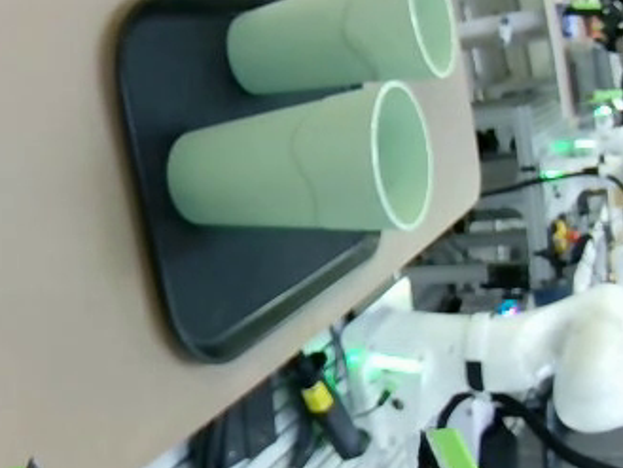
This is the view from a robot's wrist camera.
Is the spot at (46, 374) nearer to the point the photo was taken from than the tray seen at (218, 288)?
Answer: yes
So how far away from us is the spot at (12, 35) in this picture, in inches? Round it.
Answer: Approximately 14 in.
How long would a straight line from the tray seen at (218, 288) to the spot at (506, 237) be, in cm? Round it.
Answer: Approximately 237 cm.
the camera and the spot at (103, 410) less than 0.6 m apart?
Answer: yes
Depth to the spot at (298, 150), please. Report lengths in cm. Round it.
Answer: 39 cm.
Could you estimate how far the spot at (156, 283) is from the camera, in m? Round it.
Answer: Somewhere near 0.45 m.
